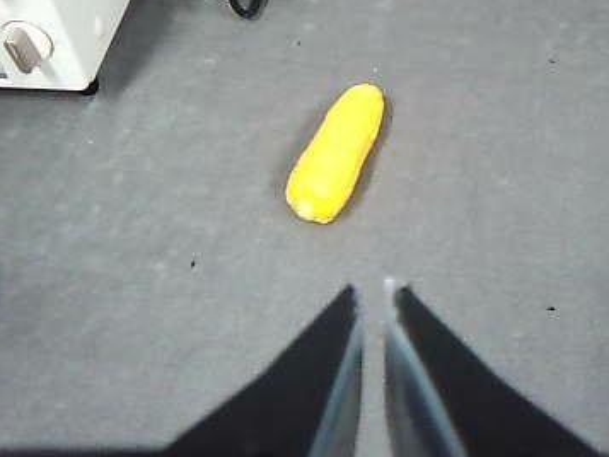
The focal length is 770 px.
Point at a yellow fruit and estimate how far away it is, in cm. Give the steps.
Position in the image: (324, 174)
Endpoints: (312, 138), (363, 163)
Apparent size = sqrt((363 - 312)^2 + (163 - 138)^2) = 57 px
Actual size ≈ 4.1 cm
Distance from the camera = focal length * actual size / apparent size = 770 * 4.1 / 57 = 55.4 cm
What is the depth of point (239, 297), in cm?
51.9
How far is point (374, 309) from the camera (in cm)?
51.4
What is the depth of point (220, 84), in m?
0.650
